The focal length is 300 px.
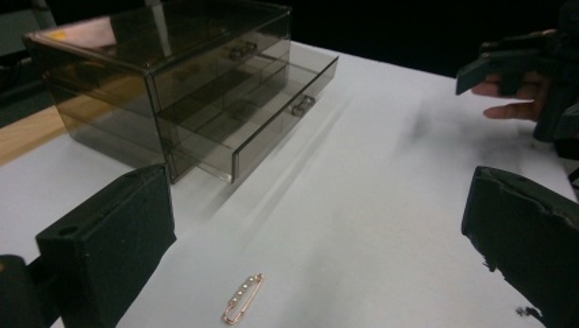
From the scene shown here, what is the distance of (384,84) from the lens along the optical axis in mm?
461

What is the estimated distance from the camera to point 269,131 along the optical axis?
25.3 centimetres

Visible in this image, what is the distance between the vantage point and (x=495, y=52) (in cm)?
30.2

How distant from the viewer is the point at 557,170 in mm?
329

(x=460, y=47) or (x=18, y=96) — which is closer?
(x=460, y=47)

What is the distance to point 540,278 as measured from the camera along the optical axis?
66 mm

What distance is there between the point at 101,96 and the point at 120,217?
0.216 m

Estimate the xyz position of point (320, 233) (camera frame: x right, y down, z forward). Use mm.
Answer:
(25, 56, 241)

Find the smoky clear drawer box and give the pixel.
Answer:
[171, 82]

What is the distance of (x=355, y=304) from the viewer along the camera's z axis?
20.0 cm

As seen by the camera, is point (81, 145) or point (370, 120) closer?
point (81, 145)

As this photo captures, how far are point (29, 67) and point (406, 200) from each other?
87.88 inches

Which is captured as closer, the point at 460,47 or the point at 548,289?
the point at 548,289

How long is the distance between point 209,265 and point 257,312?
0.158 feet

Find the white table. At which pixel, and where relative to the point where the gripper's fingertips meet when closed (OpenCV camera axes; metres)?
[383, 205], offset (0.075, 0.030, 0.156)

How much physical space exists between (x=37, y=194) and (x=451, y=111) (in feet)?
1.567

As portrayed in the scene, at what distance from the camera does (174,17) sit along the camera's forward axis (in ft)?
1.004

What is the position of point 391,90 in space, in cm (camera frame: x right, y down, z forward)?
(15.2, -11.0, 44.3)

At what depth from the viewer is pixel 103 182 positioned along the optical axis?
264mm
